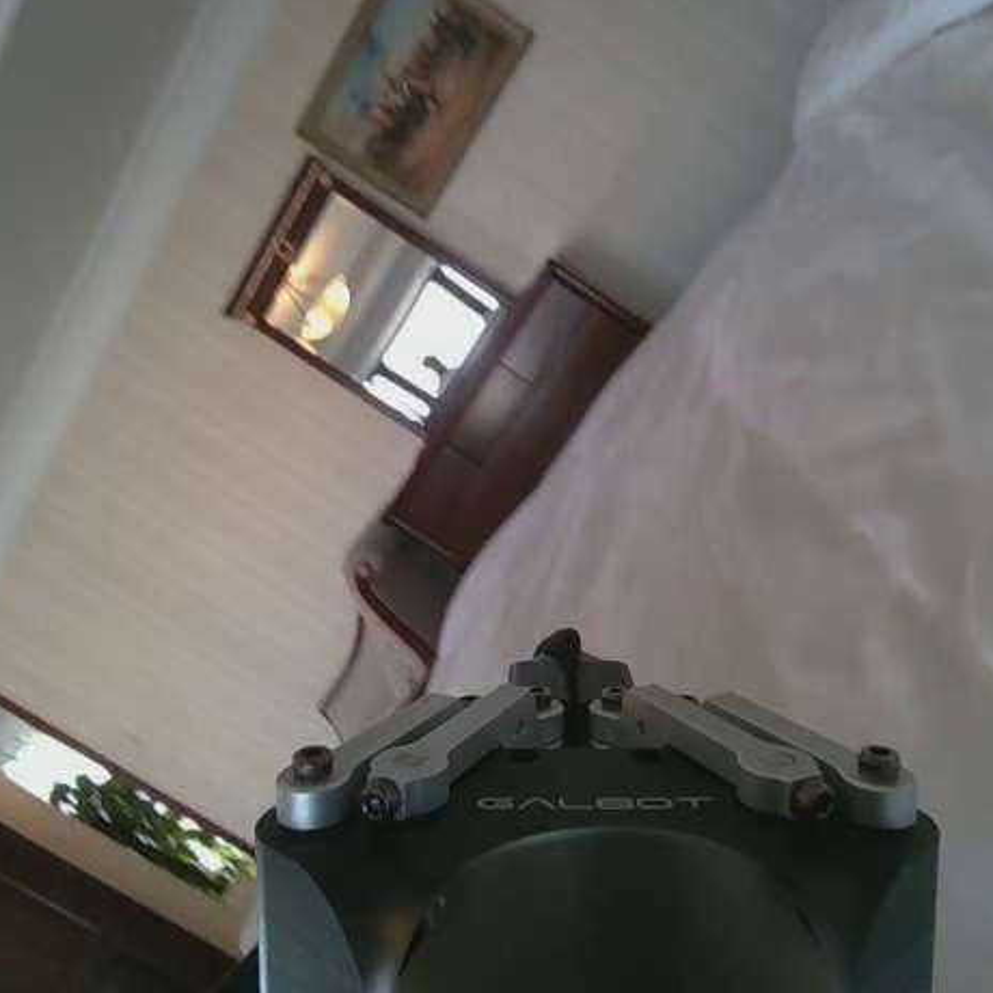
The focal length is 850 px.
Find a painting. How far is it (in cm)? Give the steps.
Position in the image: (426, 59)
Endpoints: (344, 40), (480, 120)
Span in pixels = √((480 - 344)² + (120 - 40)²) = 158 px
Physical span ≈ 59.5 cm
Depth = focal length × physical span / span in pixels = 850 × 59.5 / 158 = 320.1 cm
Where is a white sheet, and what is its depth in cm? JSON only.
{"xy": [894, 495], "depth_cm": 39.6}
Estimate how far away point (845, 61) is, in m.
1.08
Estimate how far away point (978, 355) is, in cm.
39.7
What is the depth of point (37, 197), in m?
2.91
